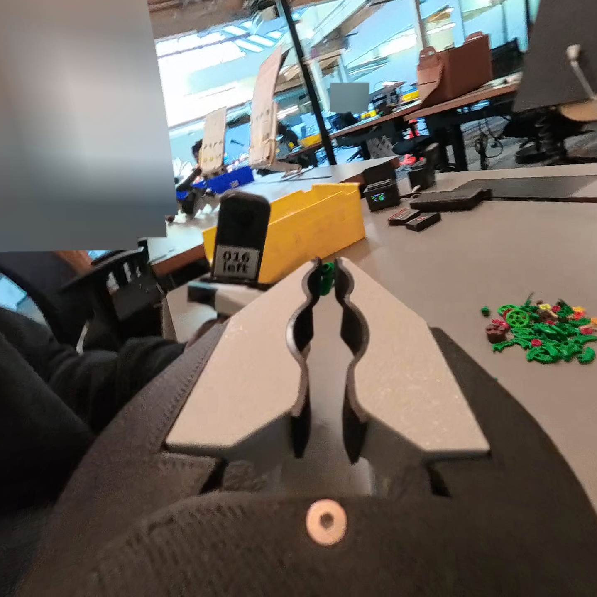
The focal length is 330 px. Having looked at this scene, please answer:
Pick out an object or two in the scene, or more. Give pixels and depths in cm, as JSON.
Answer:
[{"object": "yellow bin", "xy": [309, 233], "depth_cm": 58.9}]

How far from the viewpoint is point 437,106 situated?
199.1cm

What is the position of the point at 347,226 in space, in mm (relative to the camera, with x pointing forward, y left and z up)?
(612, -94, 135)

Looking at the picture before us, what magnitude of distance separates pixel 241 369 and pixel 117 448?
28 mm

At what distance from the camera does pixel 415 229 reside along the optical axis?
56.7cm

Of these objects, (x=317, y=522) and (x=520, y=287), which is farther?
(x=520, y=287)

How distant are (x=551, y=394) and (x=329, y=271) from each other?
0.203m

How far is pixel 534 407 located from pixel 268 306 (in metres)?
0.222

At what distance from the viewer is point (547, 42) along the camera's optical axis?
1.286 ft

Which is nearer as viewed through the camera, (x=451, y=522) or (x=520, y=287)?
(x=451, y=522)

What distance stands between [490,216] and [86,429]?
1.935 ft

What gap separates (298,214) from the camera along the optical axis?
1.861ft

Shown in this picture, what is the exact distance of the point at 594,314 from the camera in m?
0.267

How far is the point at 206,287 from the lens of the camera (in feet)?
0.753

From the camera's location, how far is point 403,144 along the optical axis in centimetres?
314.5

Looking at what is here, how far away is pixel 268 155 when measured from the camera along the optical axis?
4.482 ft

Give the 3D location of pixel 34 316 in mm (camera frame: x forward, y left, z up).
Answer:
(4560, 3294, -214)
